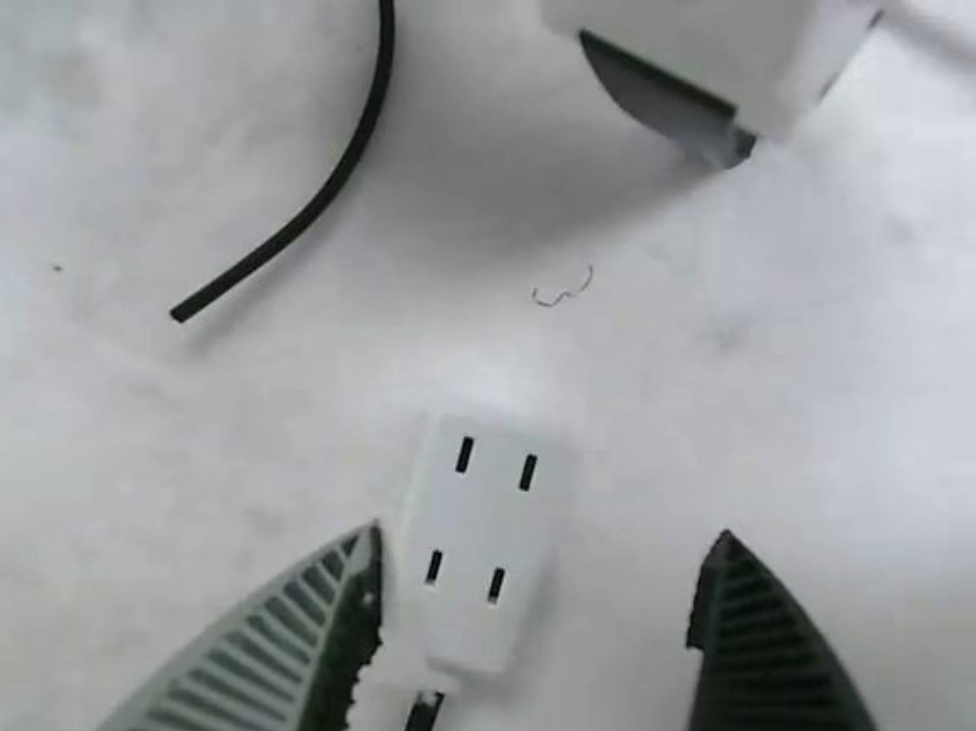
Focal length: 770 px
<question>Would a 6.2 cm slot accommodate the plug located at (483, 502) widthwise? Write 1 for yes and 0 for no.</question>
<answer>1</answer>
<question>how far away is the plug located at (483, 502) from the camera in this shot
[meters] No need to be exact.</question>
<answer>0.16 m</answer>
